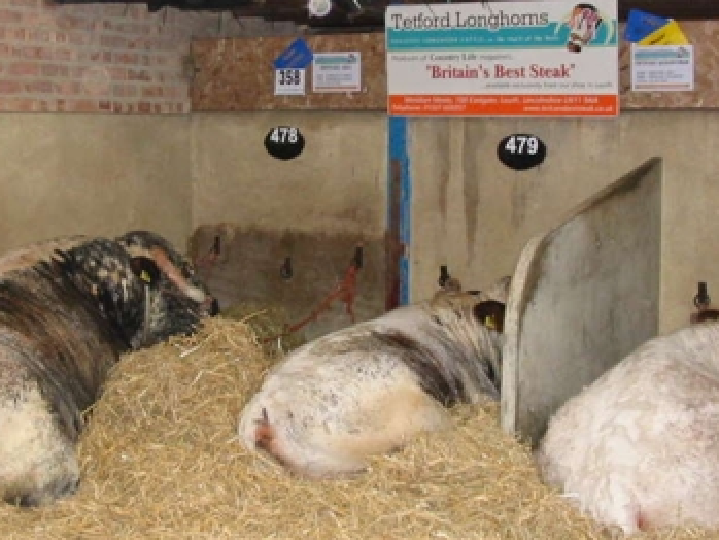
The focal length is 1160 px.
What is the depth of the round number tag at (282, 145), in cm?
734.0
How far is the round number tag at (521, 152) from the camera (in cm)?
650.0
